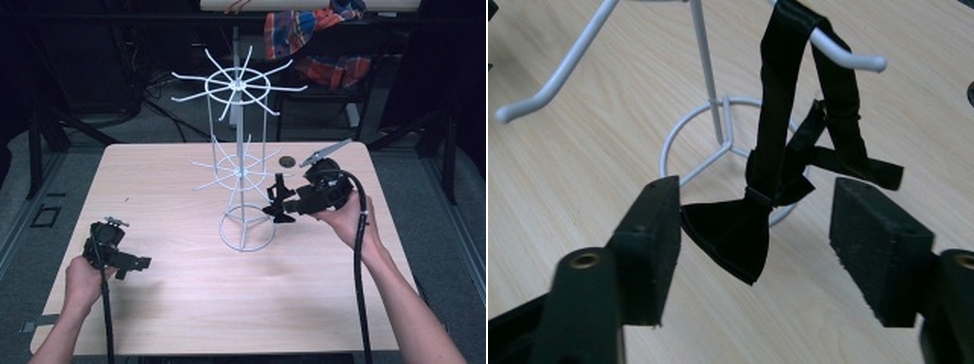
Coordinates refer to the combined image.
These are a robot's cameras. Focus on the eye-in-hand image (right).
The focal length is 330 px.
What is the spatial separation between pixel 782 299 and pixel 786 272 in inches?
0.84

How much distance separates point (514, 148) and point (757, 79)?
25.8 cm

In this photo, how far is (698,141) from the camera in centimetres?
31.8

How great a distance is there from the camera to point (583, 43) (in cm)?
9.2

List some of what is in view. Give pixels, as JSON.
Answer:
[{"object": "black bow tie", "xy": [741, 234]}, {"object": "white wire rack", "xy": [710, 84]}]

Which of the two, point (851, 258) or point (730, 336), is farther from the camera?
point (730, 336)

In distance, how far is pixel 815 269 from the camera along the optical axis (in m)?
0.265

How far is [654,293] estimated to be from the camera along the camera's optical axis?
0.241 ft

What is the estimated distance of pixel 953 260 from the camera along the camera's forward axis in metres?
0.067

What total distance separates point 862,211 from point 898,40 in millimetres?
337

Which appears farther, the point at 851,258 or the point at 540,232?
the point at 540,232

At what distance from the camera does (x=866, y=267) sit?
82mm

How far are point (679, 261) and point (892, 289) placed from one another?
0.221 meters

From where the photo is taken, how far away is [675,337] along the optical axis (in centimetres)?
25.4

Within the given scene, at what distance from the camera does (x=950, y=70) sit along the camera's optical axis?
328 millimetres

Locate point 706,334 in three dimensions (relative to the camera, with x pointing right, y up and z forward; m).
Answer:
(-0.019, -0.117, 0.253)

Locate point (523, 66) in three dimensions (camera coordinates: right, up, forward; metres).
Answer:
(-0.239, 0.134, 0.375)

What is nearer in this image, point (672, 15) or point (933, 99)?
point (933, 99)
